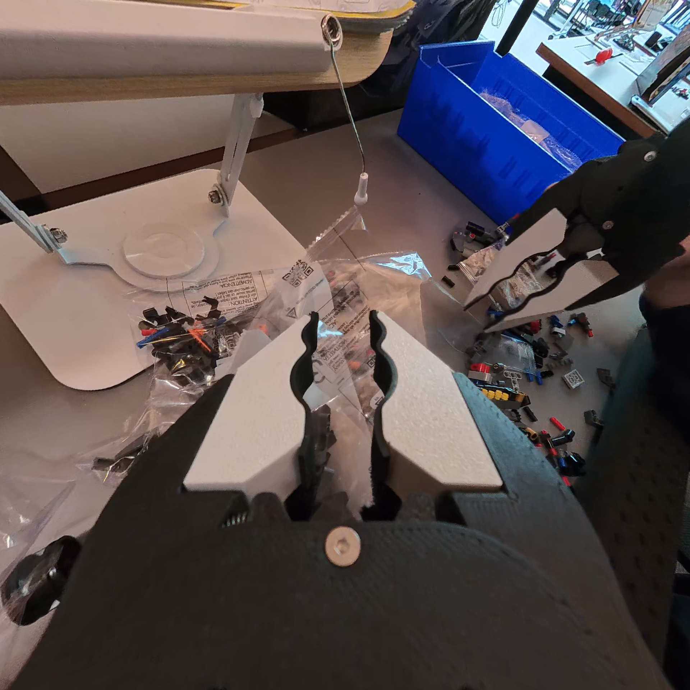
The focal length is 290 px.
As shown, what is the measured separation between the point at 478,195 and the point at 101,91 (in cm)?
44.1

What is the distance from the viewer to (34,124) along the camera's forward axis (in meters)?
0.283

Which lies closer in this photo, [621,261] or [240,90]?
[240,90]

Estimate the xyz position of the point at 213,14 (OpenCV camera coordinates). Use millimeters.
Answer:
(-52, -130, 114)

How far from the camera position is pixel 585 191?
207mm

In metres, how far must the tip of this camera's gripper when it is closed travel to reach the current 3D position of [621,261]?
0.212

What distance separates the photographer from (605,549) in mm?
234

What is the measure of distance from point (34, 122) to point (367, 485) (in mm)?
456

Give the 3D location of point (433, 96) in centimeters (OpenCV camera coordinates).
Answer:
(11.9, -33.6, 39.1)

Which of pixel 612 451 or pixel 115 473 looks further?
pixel 612 451

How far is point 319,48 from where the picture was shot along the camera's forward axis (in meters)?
0.143

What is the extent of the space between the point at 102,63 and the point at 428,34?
0.511m

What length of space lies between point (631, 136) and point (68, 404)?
5.974 feet

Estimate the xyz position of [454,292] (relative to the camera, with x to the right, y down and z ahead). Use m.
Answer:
(0.131, -0.063, 0.346)

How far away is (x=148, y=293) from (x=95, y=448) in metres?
0.121

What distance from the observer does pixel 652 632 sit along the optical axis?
0.719ft

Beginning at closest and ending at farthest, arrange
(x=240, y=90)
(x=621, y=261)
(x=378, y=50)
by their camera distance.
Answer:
(x=240, y=90) < (x=378, y=50) < (x=621, y=261)

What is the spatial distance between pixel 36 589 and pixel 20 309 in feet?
0.598

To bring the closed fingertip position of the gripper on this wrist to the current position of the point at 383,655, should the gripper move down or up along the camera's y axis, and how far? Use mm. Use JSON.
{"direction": "down", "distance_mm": 57}

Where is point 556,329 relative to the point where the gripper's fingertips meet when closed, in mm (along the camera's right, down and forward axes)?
(258, -4, 202)

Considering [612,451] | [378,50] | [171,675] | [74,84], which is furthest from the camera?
[612,451]

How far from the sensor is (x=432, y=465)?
6.6 centimetres

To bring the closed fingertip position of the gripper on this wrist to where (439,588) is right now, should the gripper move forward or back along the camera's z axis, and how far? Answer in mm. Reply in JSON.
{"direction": "back", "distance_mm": 107}

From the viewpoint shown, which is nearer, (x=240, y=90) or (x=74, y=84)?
(x=74, y=84)

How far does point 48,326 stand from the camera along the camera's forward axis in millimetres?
210

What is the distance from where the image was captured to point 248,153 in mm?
350

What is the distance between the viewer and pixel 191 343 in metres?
0.222
